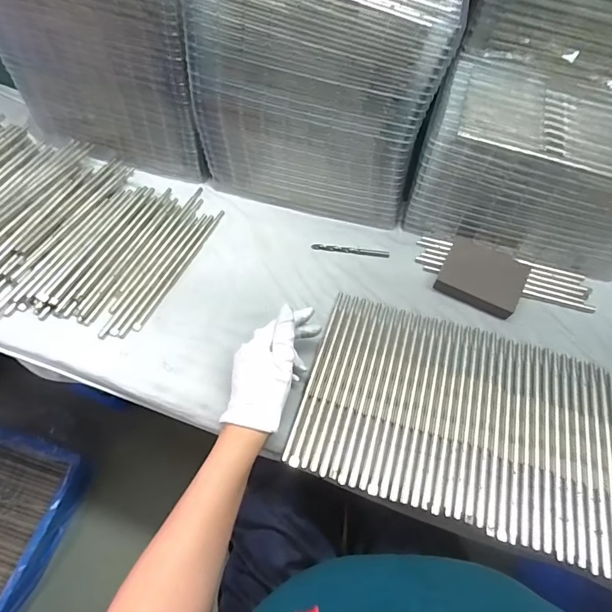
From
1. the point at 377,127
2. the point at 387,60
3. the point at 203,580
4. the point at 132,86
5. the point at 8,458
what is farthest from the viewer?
the point at 8,458

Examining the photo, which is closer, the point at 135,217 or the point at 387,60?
the point at 387,60

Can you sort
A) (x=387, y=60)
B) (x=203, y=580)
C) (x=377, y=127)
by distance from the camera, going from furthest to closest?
(x=377, y=127), (x=387, y=60), (x=203, y=580)

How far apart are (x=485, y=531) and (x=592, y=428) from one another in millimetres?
158

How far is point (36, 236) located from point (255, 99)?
0.330 m

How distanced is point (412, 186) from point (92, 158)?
18.83 inches

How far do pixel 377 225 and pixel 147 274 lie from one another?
1.046ft

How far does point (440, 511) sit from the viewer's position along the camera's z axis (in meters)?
0.370

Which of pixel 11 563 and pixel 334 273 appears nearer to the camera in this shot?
pixel 334 273

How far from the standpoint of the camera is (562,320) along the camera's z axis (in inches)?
19.36

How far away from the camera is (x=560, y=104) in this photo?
1.614 ft

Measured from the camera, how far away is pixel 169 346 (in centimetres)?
46.4

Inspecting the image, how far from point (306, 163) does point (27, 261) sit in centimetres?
37.6

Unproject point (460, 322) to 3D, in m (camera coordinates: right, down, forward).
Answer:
(0.188, 0.021, 0.485)

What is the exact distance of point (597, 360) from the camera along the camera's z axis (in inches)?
18.23

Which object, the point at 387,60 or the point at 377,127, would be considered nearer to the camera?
the point at 387,60

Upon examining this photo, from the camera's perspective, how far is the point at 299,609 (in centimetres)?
24.2

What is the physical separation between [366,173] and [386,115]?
77 mm

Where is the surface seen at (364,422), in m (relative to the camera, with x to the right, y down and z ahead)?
(0.061, 0.122, 0.415)

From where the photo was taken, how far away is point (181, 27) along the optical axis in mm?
429

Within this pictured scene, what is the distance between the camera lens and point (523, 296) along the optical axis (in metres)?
0.505

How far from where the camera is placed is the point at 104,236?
1.742 ft

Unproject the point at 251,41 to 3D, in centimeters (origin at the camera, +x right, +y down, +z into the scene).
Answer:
(-5.7, -27.8, 41.8)
